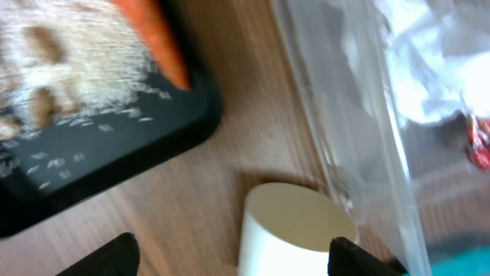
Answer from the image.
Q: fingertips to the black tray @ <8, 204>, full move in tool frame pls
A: left by 17.6 centimetres, down by 5.7 centimetres, forward by 9.9 centimetres
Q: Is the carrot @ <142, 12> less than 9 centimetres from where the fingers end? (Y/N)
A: N
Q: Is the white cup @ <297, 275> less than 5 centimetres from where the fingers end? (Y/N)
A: N
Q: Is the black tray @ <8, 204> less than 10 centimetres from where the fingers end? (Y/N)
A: N
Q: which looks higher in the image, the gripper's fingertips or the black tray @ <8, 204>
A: the black tray @ <8, 204>
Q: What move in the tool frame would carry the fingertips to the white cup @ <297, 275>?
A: right by 3.8 centimetres, down by 6.5 centimetres, forward by 4.1 centimetres
